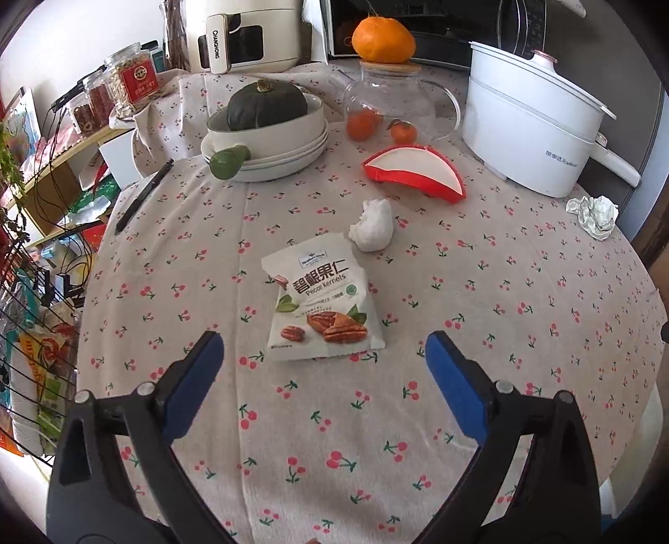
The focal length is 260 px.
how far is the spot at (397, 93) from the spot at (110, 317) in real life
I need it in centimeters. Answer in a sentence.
A string stretched from the spot at (110, 317) to the spot at (397, 93) would measure 41.1 centimeters.
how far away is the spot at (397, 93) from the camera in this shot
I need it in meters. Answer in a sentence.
In camera coordinates, the spot at (397, 93) has a depth of 0.270 meters.
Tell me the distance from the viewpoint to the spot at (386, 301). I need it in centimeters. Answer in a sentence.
In this image, the depth of the spot at (386, 301) is roughly 18.9 centimeters.
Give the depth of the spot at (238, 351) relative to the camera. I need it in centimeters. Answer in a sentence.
Along the camera's viewing axis, the spot at (238, 351) is 16.8 centimeters out.
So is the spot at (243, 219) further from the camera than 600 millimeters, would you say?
No.
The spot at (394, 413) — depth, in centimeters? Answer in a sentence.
The spot at (394, 413) is at a depth of 13.8 centimeters.
